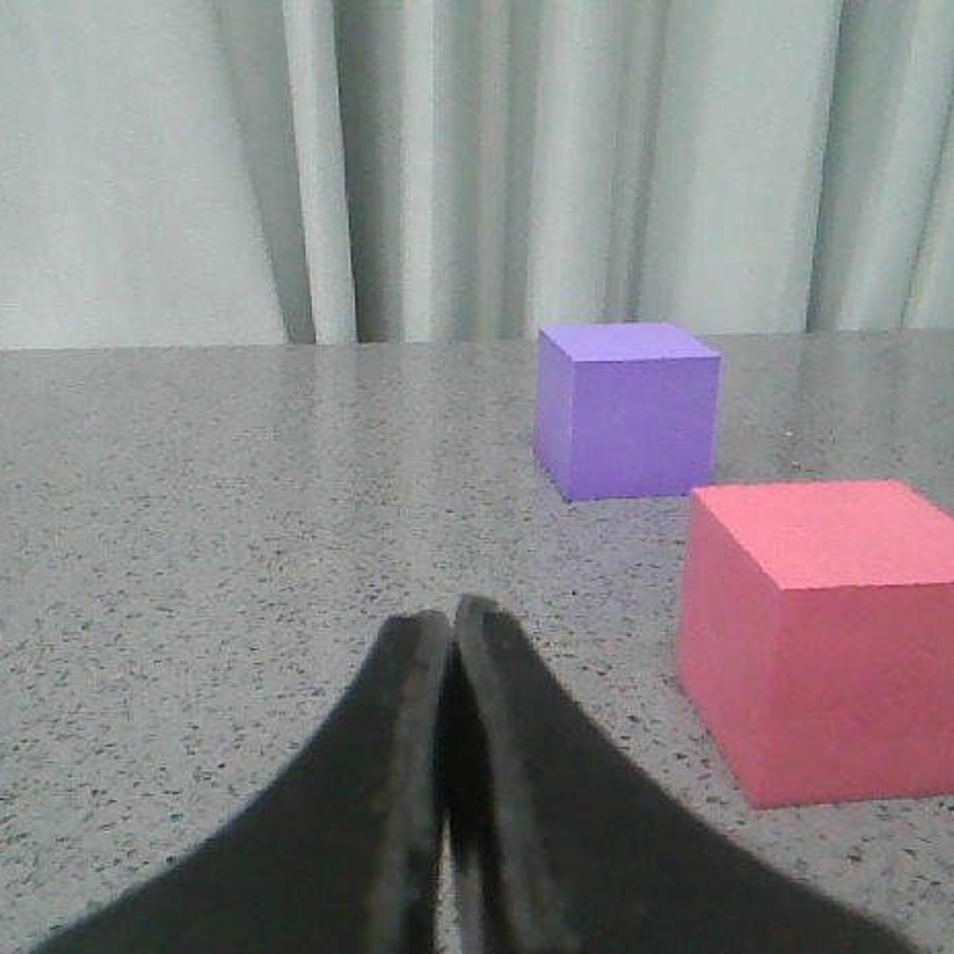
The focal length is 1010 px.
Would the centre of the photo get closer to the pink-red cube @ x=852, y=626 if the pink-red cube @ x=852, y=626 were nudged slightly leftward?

Yes

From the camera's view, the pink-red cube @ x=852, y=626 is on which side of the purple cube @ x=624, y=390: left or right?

Right

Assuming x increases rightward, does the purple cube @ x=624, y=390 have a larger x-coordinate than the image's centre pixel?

Yes

